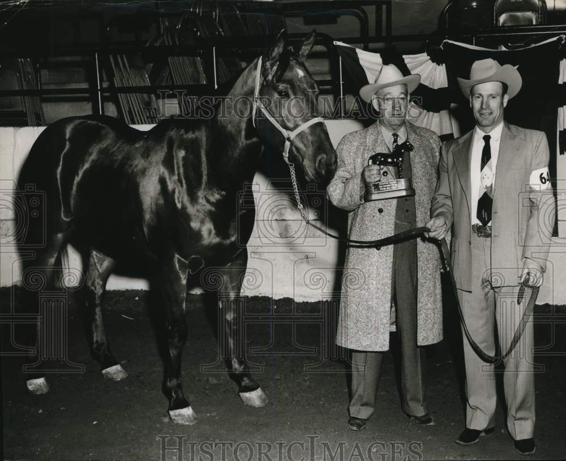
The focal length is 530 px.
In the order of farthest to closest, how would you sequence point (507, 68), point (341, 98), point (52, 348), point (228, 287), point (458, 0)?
point (458, 0)
point (341, 98)
point (52, 348)
point (228, 287)
point (507, 68)

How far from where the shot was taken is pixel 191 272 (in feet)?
11.7

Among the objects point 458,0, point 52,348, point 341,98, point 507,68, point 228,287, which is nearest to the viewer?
point 507,68

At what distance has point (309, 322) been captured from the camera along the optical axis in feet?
18.0

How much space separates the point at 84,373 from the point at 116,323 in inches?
49.7

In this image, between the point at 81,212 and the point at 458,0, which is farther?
the point at 458,0

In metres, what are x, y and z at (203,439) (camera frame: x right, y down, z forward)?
(-0.47, 1.23, 3.13)

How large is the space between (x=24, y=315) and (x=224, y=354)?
1.62 meters

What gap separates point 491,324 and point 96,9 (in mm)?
7864

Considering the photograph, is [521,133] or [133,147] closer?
[521,133]

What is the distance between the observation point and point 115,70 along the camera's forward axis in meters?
6.69

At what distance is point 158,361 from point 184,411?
4.04 feet

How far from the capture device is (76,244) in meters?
6.09

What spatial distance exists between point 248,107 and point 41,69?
797cm

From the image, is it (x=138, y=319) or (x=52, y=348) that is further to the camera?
(x=138, y=319)

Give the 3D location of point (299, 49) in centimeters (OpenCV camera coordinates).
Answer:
(10, -108, 317)

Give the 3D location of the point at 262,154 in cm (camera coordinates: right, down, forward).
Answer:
(-13, -49, 341)

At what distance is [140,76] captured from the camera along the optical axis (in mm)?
7016

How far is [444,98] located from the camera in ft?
16.4

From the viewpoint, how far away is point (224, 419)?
11.2ft

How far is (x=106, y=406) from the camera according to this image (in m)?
3.66

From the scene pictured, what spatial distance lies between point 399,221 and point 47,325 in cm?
306

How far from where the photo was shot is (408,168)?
3.12m
